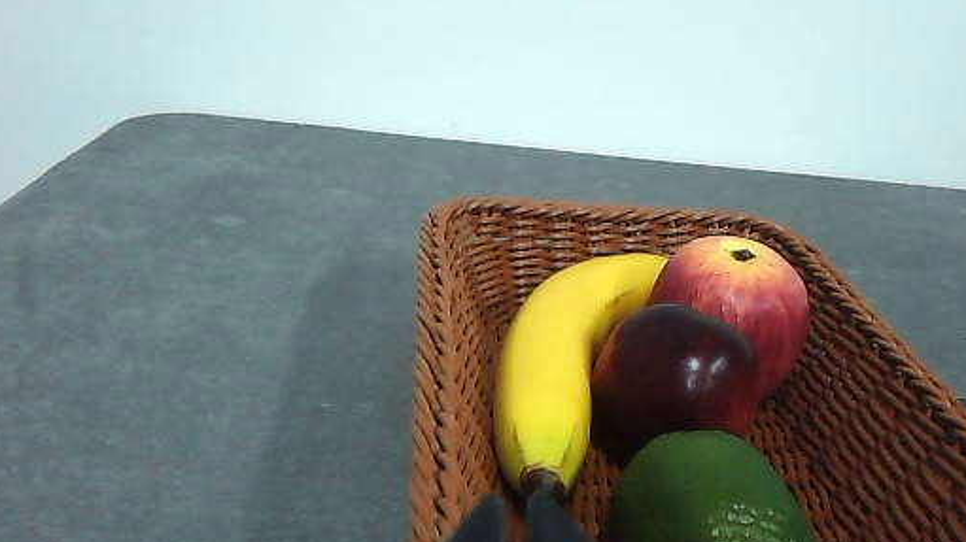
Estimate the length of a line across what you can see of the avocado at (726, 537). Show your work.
Actual size: about 6.2 cm
Edge pixels: (609, 537), (815, 537)
Size in pixels = 815 - 609 = 206 px
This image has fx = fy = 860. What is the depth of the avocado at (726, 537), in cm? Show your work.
Depth = focal length * actual size / size in pixels = 860 * 6.2 / 206 = 25.9 cm
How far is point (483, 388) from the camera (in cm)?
33.9
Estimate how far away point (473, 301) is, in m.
0.406
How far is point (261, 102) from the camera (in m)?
0.713
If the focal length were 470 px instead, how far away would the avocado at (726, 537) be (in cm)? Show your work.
Depth = focal length * actual size / size in pixels = 470 * 6.2 / 206 = 14.1 cm
